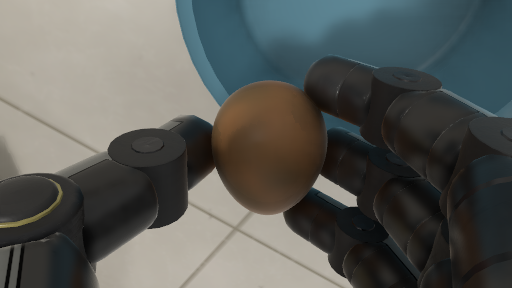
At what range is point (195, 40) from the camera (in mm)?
231

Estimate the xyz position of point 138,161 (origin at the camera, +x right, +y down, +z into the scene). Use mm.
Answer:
(-37, 5, 120)

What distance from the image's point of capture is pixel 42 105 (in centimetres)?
33.8

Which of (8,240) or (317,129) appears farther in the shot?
(317,129)

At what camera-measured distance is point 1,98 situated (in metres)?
0.337

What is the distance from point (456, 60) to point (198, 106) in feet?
0.676

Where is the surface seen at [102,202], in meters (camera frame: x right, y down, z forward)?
(-0.043, 0.016, 0.107)

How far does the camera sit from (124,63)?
0.316m

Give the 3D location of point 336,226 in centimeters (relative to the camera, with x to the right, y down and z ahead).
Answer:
(3.2, 3.2, 15.1)

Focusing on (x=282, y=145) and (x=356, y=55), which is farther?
(x=356, y=55)

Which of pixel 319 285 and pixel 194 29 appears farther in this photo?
pixel 319 285

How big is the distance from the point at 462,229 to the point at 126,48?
29.2cm

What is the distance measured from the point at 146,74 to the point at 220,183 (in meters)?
0.124

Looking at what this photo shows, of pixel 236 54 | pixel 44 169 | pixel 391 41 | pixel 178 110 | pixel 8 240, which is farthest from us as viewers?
pixel 44 169

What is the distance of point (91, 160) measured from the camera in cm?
11.9

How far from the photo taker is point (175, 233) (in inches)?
16.08

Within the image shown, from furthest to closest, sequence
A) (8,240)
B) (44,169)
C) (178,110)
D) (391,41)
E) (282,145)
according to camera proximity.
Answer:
(44,169) > (178,110) > (391,41) > (282,145) > (8,240)

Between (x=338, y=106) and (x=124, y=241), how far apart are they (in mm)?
81

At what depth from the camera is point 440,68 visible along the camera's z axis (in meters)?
0.293

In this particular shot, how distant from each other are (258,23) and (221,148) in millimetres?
184

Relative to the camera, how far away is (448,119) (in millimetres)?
98

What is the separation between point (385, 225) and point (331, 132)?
0.043 metres

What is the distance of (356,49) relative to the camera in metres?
0.298
